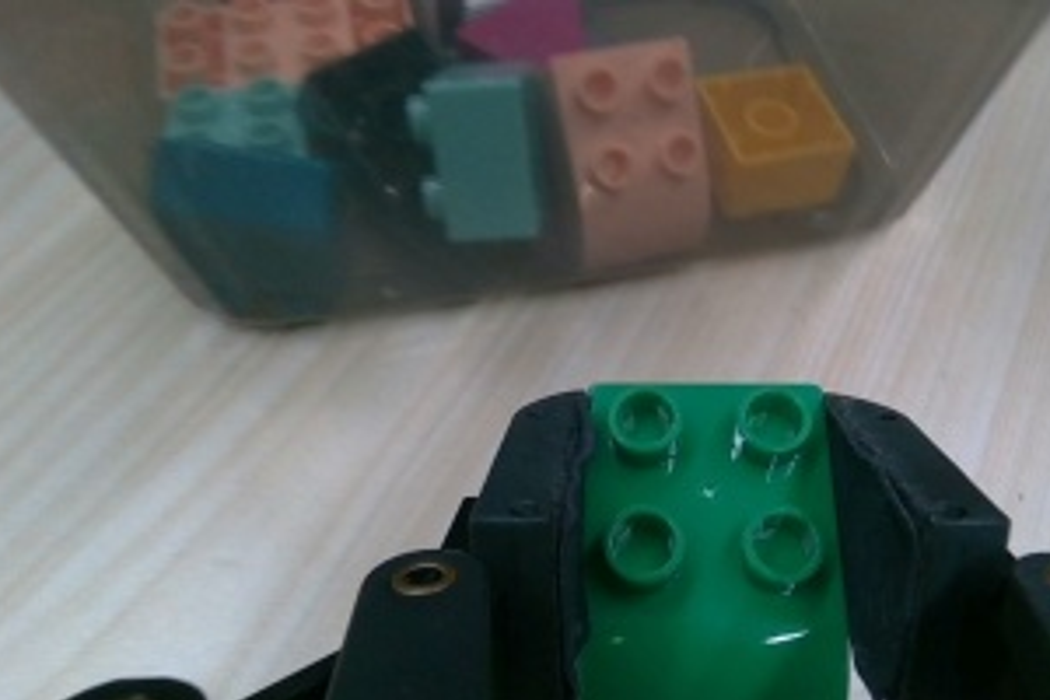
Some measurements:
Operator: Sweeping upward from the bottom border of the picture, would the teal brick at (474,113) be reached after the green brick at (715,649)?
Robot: Yes.
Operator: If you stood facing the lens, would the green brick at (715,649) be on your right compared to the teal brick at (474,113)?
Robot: No.
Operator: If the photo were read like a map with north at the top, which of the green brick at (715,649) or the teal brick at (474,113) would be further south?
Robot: The green brick.
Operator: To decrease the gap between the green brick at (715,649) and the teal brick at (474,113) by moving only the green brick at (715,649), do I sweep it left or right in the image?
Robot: Left.
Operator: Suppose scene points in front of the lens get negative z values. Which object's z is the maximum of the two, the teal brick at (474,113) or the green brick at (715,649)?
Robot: The green brick.
